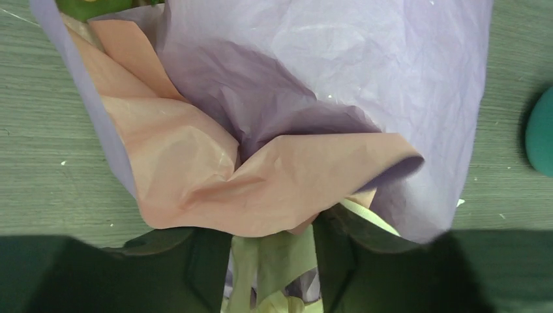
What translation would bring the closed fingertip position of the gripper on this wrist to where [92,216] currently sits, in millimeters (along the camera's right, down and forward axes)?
(-109, 18, 20)

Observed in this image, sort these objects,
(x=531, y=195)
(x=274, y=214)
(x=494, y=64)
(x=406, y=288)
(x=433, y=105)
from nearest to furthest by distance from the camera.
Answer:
(x=406, y=288) < (x=274, y=214) < (x=433, y=105) < (x=494, y=64) < (x=531, y=195)

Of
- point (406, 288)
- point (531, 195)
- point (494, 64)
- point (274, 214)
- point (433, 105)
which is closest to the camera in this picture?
point (406, 288)

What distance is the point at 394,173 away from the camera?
4.21 inches

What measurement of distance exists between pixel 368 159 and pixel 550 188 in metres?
0.336

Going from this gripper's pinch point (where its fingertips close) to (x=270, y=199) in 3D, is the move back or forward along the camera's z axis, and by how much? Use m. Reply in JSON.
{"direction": "back", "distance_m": 0.049}

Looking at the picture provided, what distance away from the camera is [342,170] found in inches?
3.87

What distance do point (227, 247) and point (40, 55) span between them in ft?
0.471

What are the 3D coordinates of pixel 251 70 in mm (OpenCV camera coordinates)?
(-10, -34, 108)

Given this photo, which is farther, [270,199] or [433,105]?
[433,105]

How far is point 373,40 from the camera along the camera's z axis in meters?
0.113

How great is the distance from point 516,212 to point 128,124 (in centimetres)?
36.5

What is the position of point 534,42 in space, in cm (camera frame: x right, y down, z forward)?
(24.1, -10.8, 26.1)

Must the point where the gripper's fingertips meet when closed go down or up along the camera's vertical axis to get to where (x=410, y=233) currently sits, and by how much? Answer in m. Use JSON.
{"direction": "down", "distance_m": 0.021}

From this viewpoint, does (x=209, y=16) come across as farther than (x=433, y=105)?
No

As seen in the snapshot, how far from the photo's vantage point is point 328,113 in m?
0.108

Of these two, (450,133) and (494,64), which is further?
(494,64)

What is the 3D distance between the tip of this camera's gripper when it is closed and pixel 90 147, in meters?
0.110

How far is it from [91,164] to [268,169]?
0.123 meters

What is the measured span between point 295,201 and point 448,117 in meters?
0.099

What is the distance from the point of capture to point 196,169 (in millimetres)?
102

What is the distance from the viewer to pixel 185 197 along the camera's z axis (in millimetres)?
100

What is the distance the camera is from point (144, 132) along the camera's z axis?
4.10 inches

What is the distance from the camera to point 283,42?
103mm

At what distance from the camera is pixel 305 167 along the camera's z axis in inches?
3.97

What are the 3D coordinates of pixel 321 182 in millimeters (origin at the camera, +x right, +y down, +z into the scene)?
(16, 8, 99)
